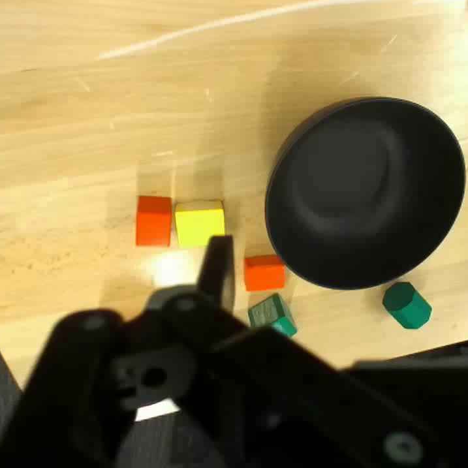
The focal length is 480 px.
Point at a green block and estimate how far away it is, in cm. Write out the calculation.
Position in the image: (407, 307)
Edge pixels: (395, 317), (418, 294)
Apparent span = √((418 − 395)² + (317 − 294)²) = 33 px
Real span ≈ 3.5 cm
Depth = focal length × real span / apparent span = 480 × 3.5 / 33 = 50.9 cm
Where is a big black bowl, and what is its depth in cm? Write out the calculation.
Position in the image: (367, 179)
Edge pixels: (365, 98), (365, 287)
Apparent span = 287 − 98 = 189 px
Real span ≈ 16.6 cm
Depth = focal length × real span / apparent span = 480 × 16.6 / 189 = 42.2 cm
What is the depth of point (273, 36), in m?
0.372
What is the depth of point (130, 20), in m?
0.347
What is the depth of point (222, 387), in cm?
9.6
